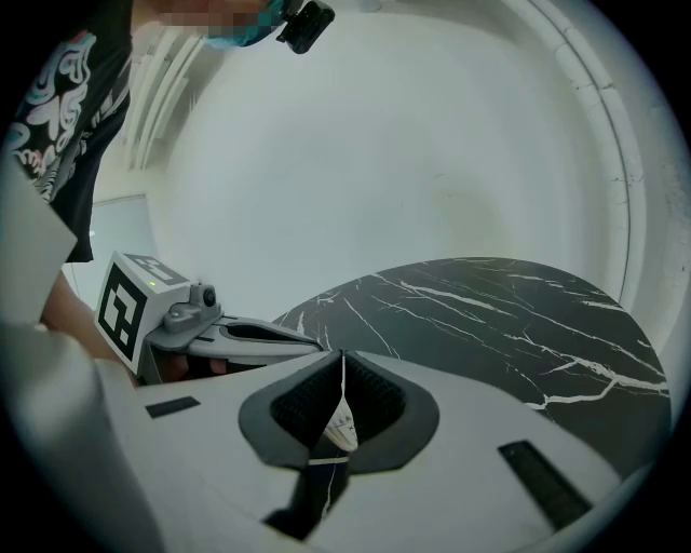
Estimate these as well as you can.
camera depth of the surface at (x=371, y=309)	37.7 cm.
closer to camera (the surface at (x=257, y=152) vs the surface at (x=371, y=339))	The surface at (x=371, y=339).
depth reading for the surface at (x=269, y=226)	75.3 cm.
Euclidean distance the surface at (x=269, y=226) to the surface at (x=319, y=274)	35.5 cm.
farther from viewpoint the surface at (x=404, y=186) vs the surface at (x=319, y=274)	The surface at (x=319, y=274).
